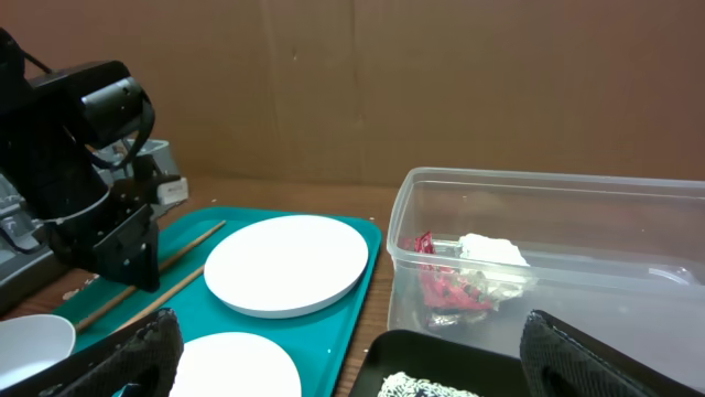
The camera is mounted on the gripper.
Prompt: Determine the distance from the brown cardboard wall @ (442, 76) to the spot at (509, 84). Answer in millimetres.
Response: 96 mm

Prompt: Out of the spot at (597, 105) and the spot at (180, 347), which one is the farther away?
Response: The spot at (597, 105) is farther.

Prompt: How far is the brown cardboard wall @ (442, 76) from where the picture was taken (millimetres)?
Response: I'd say 534 mm.

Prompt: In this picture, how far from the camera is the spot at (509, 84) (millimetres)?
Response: Roughly 515 mm from the viewpoint.

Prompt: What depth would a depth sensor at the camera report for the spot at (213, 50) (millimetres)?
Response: I'd estimate 611 mm.

